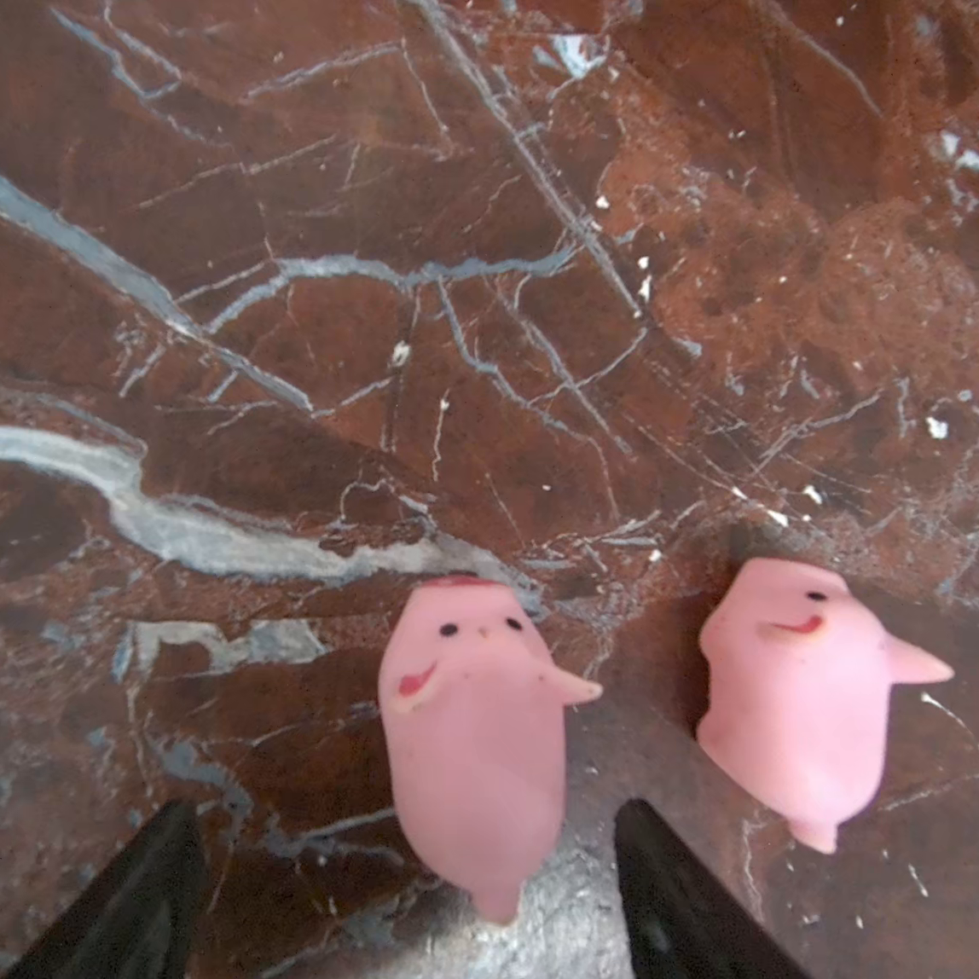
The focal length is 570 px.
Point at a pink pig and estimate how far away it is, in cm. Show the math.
Position in the image: (806, 658)
Endpoints: (735, 780), (864, 605)
Span in pixels = √((864 - 735)² + (780 - 605)²) = 217 px
Actual span ≈ 3.9 cm
Distance from the camera = focal length · actual span / span in pixels = 570 · 3.9 / 217 = 10.2 cm
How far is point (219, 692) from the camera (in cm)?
10.5
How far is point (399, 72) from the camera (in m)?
0.121
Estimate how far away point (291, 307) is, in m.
0.113
